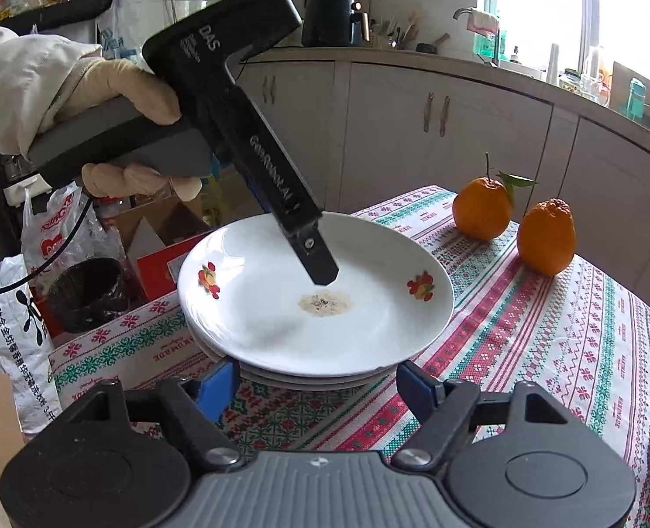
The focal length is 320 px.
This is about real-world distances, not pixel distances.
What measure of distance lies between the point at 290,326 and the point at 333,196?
4.192 ft

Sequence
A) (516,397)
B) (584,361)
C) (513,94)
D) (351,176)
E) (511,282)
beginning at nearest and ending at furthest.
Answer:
(516,397), (584,361), (511,282), (513,94), (351,176)

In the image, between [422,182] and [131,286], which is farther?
[422,182]

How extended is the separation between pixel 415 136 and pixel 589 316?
3.064 feet

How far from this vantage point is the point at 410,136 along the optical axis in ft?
3.546

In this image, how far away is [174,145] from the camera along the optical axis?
0.179 meters

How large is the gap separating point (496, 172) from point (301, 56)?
93.5 cm

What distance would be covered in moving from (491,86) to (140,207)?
115.5 cm

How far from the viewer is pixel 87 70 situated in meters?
0.137

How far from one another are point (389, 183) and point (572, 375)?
1.088 meters

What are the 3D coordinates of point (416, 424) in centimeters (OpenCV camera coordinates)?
(5.9, 10.1, 18.2)

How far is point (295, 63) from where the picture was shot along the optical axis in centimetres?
125.5

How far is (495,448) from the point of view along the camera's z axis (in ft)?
0.169

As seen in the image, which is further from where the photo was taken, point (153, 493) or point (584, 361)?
point (584, 361)

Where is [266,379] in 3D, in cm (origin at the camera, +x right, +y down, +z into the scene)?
(-3.1, 6.1, 16.2)

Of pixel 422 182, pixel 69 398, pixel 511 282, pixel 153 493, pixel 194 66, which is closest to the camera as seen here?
pixel 153 493

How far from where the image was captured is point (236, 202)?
5.652 ft

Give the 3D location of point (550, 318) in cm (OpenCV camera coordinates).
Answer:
(23.7, 5.2, 27.8)

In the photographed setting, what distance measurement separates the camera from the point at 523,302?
29.6 centimetres

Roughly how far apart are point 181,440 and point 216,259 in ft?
0.671

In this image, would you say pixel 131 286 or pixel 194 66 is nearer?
pixel 194 66

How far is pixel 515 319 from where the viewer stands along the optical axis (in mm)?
274

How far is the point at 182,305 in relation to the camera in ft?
0.613
